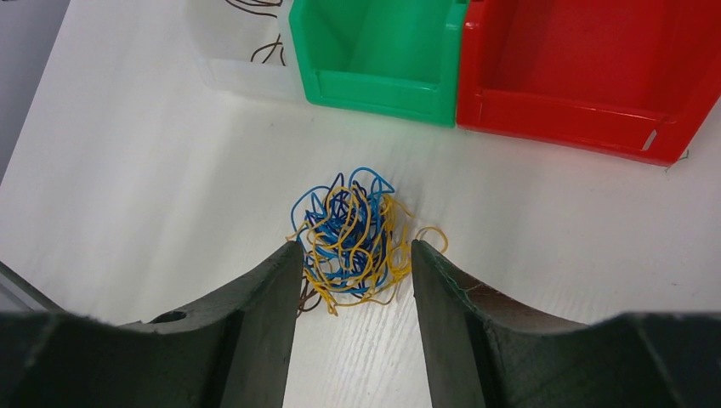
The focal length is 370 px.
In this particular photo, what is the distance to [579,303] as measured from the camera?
0.736ft

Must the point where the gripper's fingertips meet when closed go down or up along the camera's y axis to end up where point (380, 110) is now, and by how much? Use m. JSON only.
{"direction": "up", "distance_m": 0.086}

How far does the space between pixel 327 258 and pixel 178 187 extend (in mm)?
210

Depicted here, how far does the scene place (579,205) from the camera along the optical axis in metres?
0.233

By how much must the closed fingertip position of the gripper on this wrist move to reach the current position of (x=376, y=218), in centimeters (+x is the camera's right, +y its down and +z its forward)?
(1.4, -0.8, 10.3)

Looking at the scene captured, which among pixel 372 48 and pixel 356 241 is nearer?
pixel 356 241

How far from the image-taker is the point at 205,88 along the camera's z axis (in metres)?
0.389

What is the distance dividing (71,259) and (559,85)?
53.2 centimetres

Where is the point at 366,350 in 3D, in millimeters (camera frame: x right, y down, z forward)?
(6, 108, 272)

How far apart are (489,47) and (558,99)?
2.08 inches

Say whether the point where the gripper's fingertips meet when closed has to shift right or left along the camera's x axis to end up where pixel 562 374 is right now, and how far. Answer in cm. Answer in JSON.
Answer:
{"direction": "right", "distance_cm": 2.6}

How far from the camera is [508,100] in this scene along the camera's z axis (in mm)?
218

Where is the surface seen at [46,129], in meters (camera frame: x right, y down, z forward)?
(-0.430, -0.104, 0.501)

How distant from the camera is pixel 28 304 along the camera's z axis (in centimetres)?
44.7

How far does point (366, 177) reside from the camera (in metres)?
0.296

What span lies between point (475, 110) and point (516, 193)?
64 millimetres

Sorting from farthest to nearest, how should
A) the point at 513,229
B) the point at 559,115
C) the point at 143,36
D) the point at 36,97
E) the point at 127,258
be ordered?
the point at 36,97 → the point at 143,36 → the point at 127,258 → the point at 513,229 → the point at 559,115

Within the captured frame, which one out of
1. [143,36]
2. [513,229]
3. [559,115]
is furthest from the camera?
[143,36]

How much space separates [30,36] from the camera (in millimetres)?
536

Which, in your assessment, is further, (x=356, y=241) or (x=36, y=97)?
(x=36, y=97)

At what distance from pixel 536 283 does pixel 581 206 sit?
57 mm

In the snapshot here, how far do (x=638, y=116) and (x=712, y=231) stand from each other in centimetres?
8.2

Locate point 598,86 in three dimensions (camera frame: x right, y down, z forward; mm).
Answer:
(158, -78, 240)

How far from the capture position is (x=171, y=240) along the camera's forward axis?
37.1 cm

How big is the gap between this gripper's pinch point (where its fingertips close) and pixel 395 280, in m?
0.130

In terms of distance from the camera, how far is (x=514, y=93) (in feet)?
0.710

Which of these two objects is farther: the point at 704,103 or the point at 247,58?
the point at 247,58
